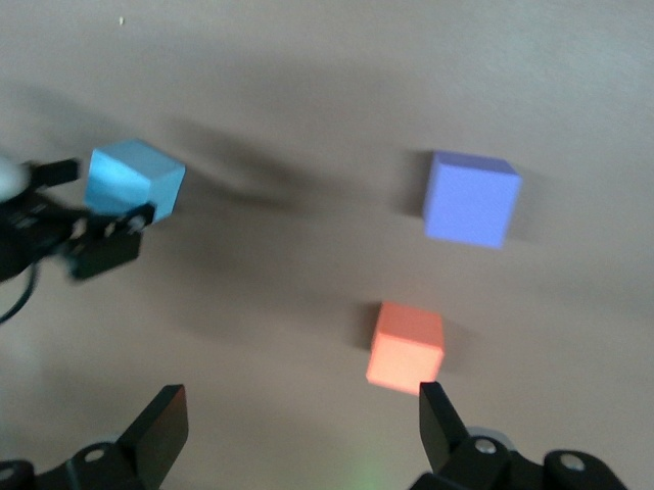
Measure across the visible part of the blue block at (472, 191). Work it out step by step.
Physical size ≈ 7.5 cm
Endpoints: (464, 242), (478, 156)
Apparent size = √((478 − 464)² + (242 − 156)²) = 87 px
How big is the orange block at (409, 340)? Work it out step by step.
Physical size ≈ 8.5 cm
Endpoints: (397, 390), (417, 310)
Apparent size = √((417 − 397)² + (390 − 310)²) = 82 px
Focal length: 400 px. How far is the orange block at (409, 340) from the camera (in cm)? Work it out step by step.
Depth = focal length × physical size / apparent size = 400 × 8.5 / 82 = 41.5 cm
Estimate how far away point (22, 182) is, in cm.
30.4
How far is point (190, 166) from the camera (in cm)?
41.4
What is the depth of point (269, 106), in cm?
37.2
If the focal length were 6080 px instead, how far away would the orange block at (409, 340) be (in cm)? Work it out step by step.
Depth = focal length × physical size / apparent size = 6080 × 8.5 / 82 = 630.2 cm
